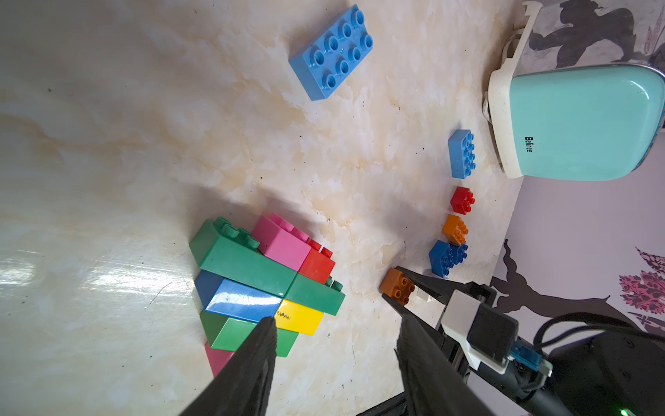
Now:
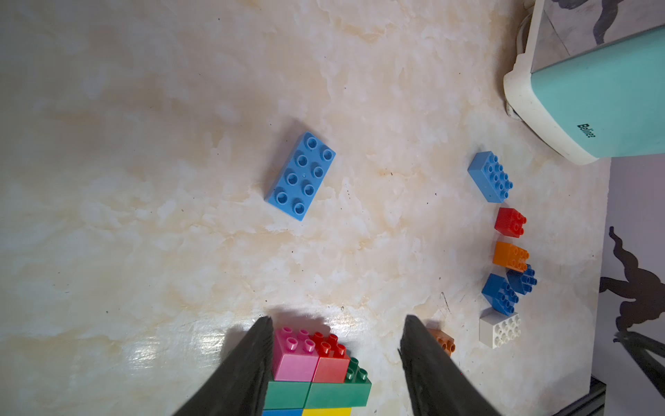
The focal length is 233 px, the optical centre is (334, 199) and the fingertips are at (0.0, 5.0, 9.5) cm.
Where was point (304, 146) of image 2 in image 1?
[350, 18]
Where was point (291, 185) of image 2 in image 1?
[330, 51]
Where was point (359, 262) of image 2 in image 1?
[353, 180]
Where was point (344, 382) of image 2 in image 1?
[324, 284]
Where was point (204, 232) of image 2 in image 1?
[215, 56]
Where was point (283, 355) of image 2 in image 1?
[280, 231]
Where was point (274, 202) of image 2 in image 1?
[305, 62]
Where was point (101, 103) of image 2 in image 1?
out of view
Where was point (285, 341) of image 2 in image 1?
[281, 222]
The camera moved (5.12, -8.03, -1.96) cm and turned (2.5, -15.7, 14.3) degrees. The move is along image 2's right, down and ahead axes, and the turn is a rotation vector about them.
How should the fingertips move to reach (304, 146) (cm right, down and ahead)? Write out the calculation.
In image 1: (350, 18)
Lens distortion: small
With the camera's turn undone = (350, 18) rotated by (-2.5, 15.7, -14.3) degrees = (369, 22)
Parallax in y = 22 - 146 = -124 px
Pixels from centre = 22 - 199 = -177 px
Depth = (focal length * move down - pixels from centre * move ahead) / parallax = (233 * (-8.03) - (-177) * (-1.96)) / (-124) = (-1870.99 - 346.92) / (-124) = -2217.91 / (-124) = 17.9 cm
Right of the camera: about -2.3 cm
Down from the camera: about -3.8 cm
From the fingertips = (right, down, depth) - fingertips = (-2.3, -3.8, 17.9) - (0.0, 5.0, 9.5) = (-2.3, -8.8, 8.4) cm
Between the fingers? no
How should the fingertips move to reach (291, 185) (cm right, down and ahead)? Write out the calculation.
In image 1: (330, 51)
Lens distortion: small
With the camera's turn undone = (330, 51) rotated by (-2.5, 15.7, -14.3) degrees = (358, 61)
Parallax in y = 61 - 185 = -124 px
Pixels from centre = 61 - 199 = -138 px
Depth = (focal length * move down - pixels from centre * move ahead) / parallax = (233 * (-8.03) - (-138) * (-1.96)) / (-124) = (-1870.99 - 270.48) / (-124) = -2141.47 / (-124) = 17.3 cm
Right of the camera = (x - centre x) * depth / focal length = (291 - 334) * 17.3 / 233 = -3.2 cm
Down from the camera = (y - centre y) * depth / focal length = (185 - 199) * 17.3 / 233 = -1.0 cm
From the fingertips = (right, down, depth) - fingertips = (-3.2, -1.0, 17.3) - (0.0, 5.0, 9.5) = (-3.2, -6.0, 7.8) cm
Between the fingers? no
